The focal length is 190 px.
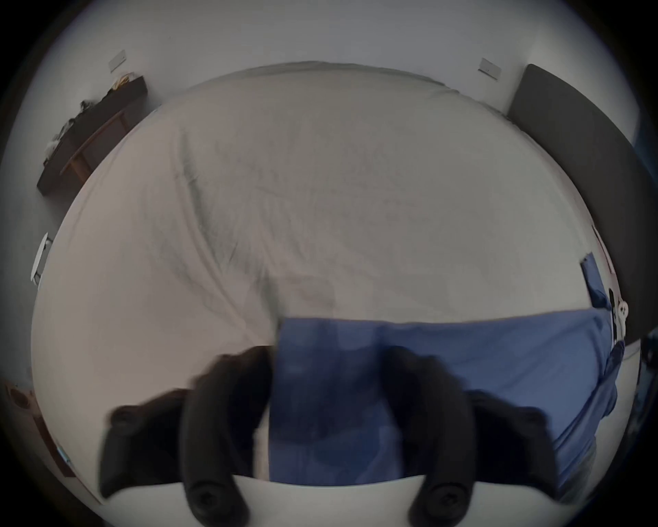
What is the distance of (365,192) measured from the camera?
0.526 feet

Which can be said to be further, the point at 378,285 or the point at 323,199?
the point at 323,199

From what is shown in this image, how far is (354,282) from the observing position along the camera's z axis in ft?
0.405

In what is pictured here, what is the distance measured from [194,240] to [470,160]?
1.158 feet

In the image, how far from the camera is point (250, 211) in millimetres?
148

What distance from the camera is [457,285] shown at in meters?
0.124

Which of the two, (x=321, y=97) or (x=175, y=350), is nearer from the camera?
(x=175, y=350)

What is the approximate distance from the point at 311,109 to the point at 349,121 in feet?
0.266

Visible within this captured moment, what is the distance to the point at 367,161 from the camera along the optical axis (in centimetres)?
18.3

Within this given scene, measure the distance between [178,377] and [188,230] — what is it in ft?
0.385

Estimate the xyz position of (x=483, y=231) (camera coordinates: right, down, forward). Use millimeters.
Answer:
(150, -32, 149)

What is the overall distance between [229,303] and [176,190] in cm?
15.8

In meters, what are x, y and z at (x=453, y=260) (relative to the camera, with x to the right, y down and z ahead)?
(0.097, -0.003, 0.133)

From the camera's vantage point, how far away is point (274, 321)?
0.111m

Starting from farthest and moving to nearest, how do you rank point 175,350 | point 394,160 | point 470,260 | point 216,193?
1. point 394,160
2. point 216,193
3. point 470,260
4. point 175,350

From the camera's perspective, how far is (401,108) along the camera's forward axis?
28.7 cm

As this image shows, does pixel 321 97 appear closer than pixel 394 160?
No

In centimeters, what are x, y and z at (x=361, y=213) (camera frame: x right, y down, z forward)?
(2.5, -4.0, 14.9)

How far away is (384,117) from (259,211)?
10.57 inches

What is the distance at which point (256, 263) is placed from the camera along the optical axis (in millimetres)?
127

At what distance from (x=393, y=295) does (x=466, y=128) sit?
1.449 ft

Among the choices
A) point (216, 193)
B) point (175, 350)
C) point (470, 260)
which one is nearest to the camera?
point (175, 350)

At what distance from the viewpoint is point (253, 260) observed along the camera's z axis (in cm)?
12.8
